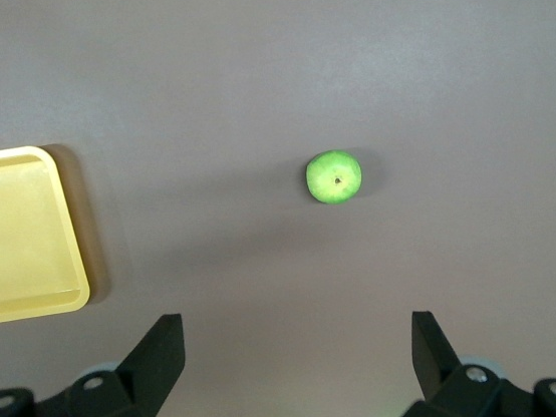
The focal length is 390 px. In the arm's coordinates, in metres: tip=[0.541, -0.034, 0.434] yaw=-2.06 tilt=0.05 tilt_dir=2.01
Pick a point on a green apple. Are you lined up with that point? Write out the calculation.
Green apple: pixel (333, 174)
Going straight down, the gripper lands at: (321, 179)
Offset right in the picture ~ 0.016 m
Offset up in the picture ~ 0.008 m
Picture right, in the arm's axes = (cos(yaw), sin(yaw)) = (cos(-2.06), sin(-2.06)) = (-0.470, -0.883)
Picture up, in the arm's axes = (-sin(yaw), cos(yaw)) = (0.883, -0.470)
Move = offset right * picture right + offset up * picture up = 0.016 * (-0.470, -0.883) + 0.008 * (0.883, -0.470) = (0.000, -0.018) m
New position = tip + move = (0.541, -0.034) + (0.000, -0.018) = (0.541, -0.052) m
Distance to move = sqrt(0.000**2 + (-0.018)**2) = 0.018 m
Lined up (within 0.02 m)? 0.018 < 0.02, so yes
